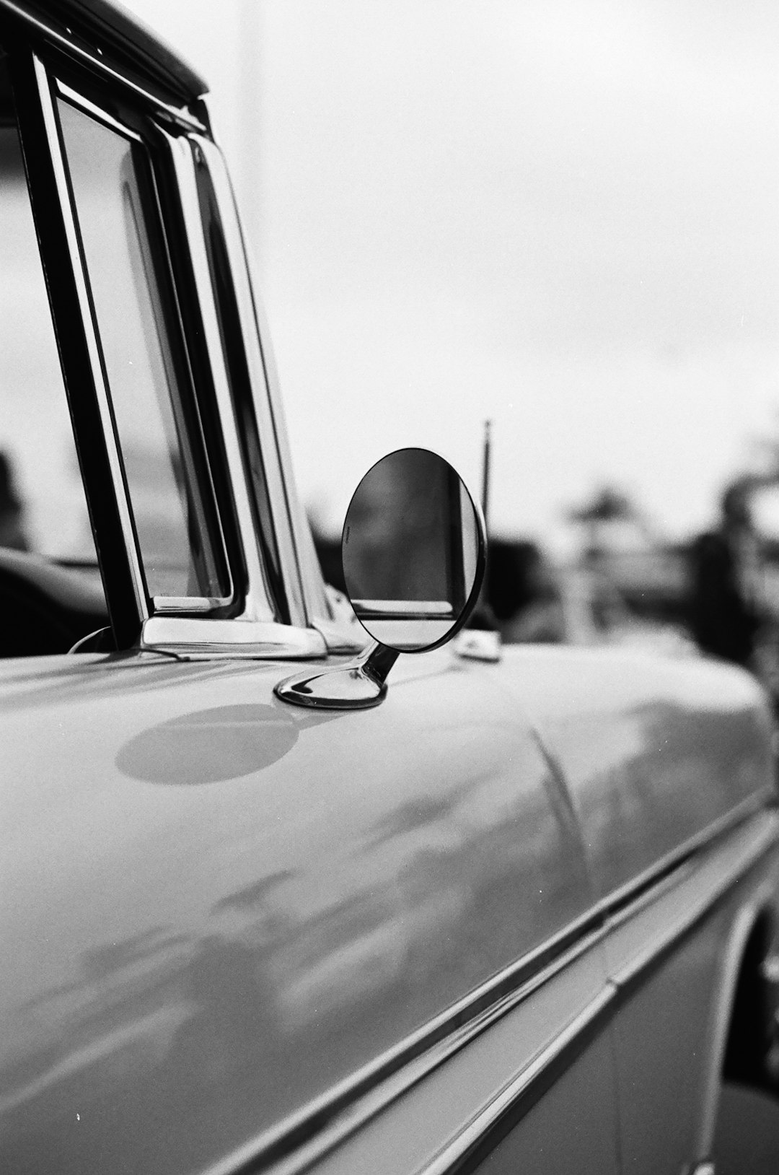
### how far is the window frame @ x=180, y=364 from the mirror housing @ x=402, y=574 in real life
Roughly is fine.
0.2 metres

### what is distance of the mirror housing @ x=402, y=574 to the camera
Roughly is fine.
1.2 metres

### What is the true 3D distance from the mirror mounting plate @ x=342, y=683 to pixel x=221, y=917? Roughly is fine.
0.2 metres

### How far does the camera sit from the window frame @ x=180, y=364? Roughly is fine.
1.3 metres

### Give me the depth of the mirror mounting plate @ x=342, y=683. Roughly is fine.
1.2 metres

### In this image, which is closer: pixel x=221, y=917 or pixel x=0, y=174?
pixel x=221, y=917

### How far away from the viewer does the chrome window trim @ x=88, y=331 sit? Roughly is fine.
1.2 metres

